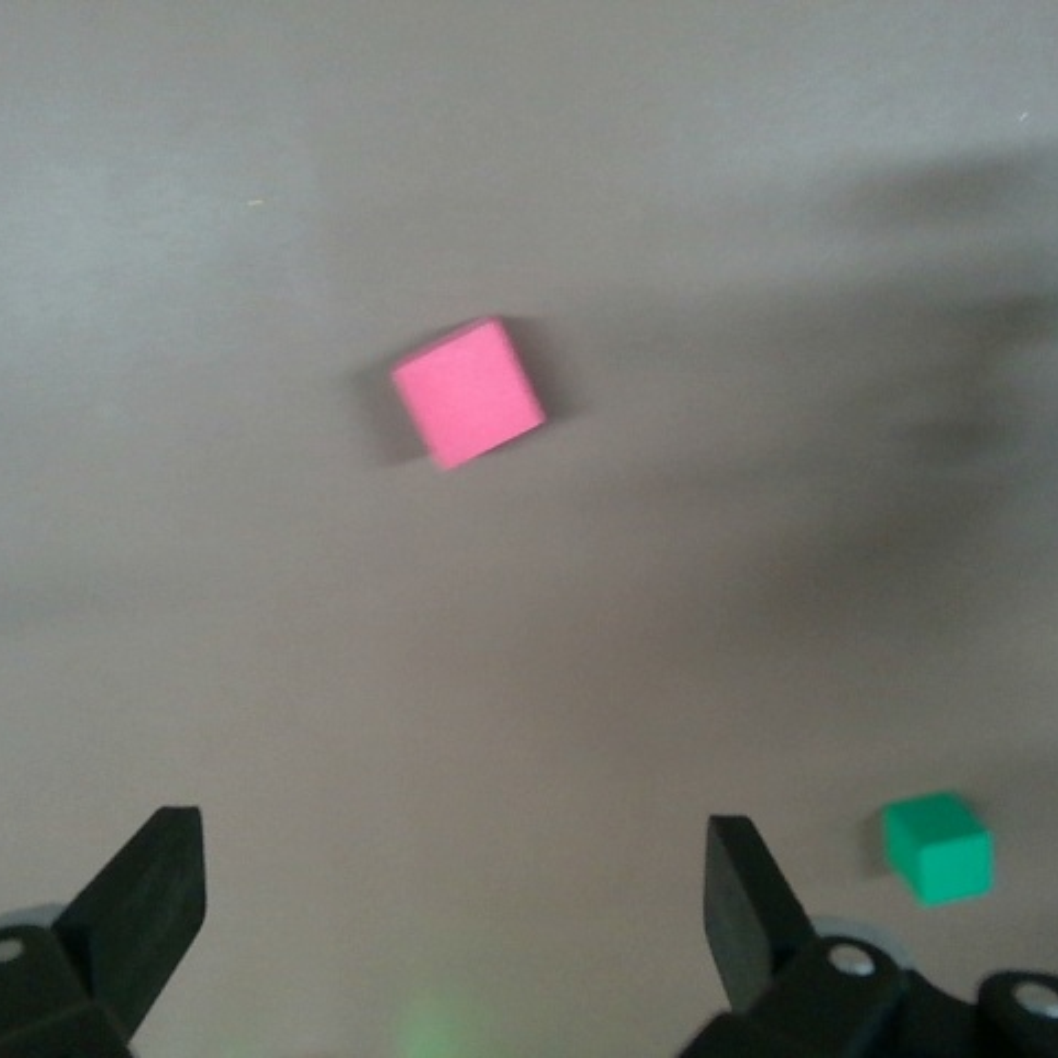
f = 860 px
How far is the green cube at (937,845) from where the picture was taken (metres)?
0.572 metres.
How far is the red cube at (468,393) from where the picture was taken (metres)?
0.446 metres.
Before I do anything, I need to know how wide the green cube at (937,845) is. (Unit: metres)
0.072 metres.
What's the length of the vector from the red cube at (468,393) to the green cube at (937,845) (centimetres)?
43.9 centimetres.
